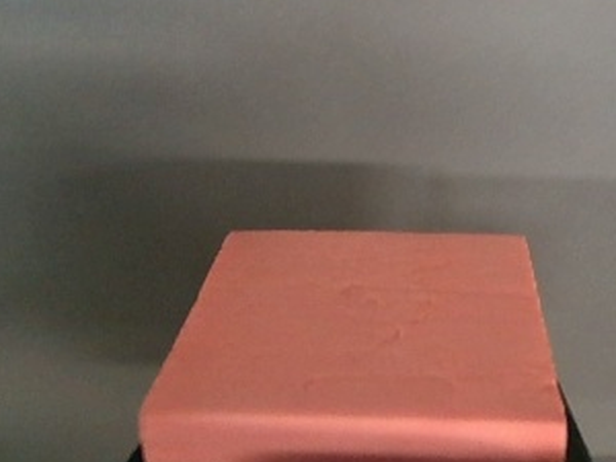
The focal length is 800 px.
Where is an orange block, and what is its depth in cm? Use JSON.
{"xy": [352, 415], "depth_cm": 11.2}
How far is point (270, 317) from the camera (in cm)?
13.5
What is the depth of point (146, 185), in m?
0.239
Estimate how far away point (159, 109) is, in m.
0.232
